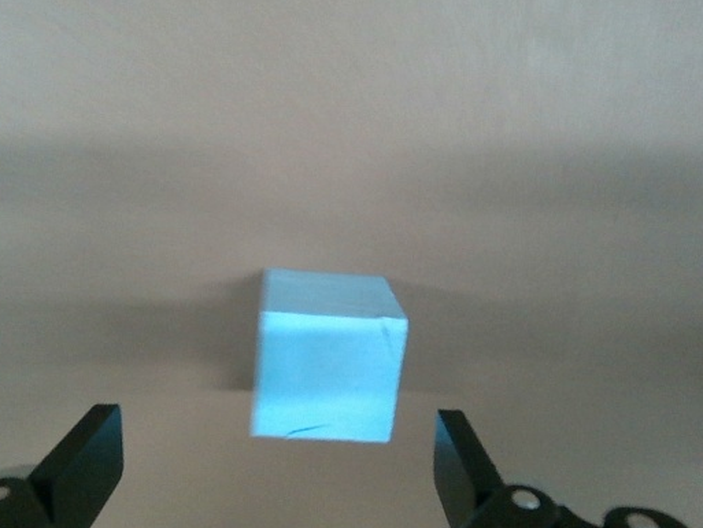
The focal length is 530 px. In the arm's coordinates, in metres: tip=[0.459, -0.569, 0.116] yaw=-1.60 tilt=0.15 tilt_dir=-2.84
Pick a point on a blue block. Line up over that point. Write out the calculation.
Blue block: at (333, 329)
Going straight down, the gripper lands at: (280, 371)
Offset right in the picture ≈ 0.022 m
Offset up in the picture ≈ 0.017 m
Picture right, in the arm's axes = (cos(yaw), sin(yaw)) = (cos(-1.60), sin(-1.60)) = (-0.029, -1.000)
Picture up, in the arm's axes = (-sin(yaw), cos(yaw)) = (1.000, -0.029)
Move = offset right × picture right + offset up × picture up = 0.022 × (-0.029, -1.000) + 0.017 × (1.000, -0.029) = (0.016, -0.022) m
Target = tip + move = (0.459, -0.569) + (0.016, -0.022) = (0.475, -0.591) m
Distance to move = √(0.016² + (-0.022)²) = 0.027 m
Already lined up (within 0.02 m)? 0.027 ≥ 0.02, so no
